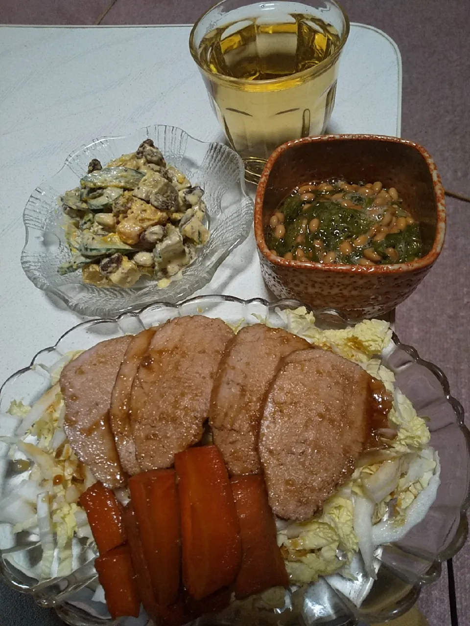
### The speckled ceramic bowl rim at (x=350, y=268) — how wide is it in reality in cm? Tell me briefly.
The physical width of the speckled ceramic bowl rim at (x=350, y=268) comes out to 9.6 centimeters.

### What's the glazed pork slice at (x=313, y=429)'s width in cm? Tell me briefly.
The span of the glazed pork slice at (x=313, y=429) from edge to edge is 5.0 centimeters.

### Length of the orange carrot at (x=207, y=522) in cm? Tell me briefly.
Along its longest axis, the orange carrot at (x=207, y=522) measures 6.4 centimeters.

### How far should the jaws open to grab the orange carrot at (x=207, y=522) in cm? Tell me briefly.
Width-wise, the orange carrot at (x=207, y=522) comes in at 2.4 centimeters.

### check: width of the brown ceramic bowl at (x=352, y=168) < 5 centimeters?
No.

